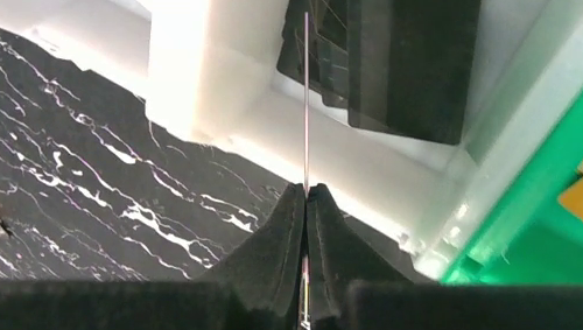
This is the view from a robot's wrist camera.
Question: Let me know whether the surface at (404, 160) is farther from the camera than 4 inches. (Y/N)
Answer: Y

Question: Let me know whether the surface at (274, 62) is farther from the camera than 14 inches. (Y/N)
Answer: N

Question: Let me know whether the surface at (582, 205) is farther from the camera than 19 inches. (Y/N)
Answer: N

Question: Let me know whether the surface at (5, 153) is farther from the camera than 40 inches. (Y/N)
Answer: N

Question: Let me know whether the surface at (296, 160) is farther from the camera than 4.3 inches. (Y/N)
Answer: Y

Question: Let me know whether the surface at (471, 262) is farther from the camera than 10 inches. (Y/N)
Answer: N

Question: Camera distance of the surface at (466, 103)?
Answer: 8.6 inches from the camera.

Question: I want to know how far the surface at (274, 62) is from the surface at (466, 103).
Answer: roughly 3.7 inches

